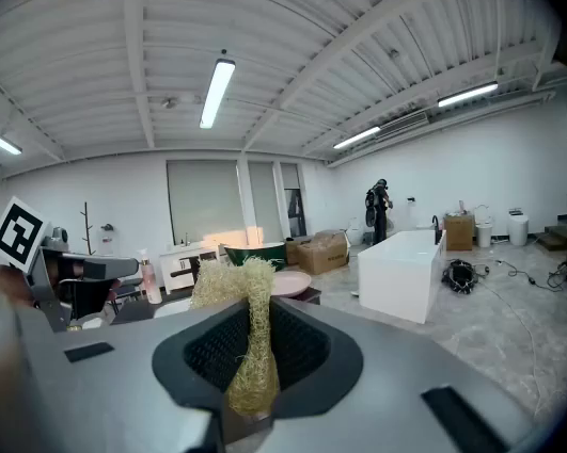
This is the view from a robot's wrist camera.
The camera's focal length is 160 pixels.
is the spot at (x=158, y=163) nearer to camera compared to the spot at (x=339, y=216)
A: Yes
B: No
A
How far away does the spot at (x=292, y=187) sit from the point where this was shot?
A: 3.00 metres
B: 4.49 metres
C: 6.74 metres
B
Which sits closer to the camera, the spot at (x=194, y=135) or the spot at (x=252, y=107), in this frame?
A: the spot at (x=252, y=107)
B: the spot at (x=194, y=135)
A
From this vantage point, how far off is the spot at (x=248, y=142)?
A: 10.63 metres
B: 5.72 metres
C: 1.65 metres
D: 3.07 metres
D
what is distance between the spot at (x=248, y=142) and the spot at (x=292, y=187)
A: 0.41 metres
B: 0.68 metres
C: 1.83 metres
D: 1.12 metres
C
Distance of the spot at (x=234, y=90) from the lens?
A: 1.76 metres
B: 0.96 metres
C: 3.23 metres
A
